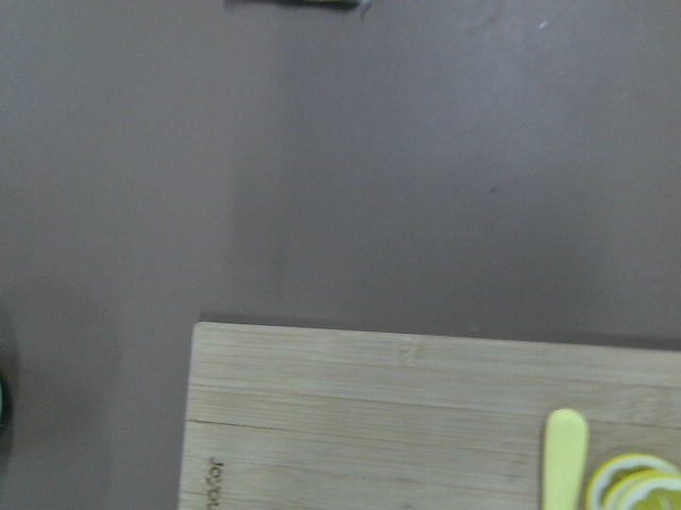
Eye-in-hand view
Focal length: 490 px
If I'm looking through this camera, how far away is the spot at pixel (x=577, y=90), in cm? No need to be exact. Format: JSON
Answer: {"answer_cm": 32}
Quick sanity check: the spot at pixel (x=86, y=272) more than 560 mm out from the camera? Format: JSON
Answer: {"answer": false}
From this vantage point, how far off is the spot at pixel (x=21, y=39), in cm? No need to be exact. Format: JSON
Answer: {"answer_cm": 41}
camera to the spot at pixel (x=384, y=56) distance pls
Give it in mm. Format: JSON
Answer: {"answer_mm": 349}
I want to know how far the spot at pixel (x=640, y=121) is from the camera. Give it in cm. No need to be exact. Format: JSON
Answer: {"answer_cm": 31}
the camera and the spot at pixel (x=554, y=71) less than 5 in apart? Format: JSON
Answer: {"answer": false}
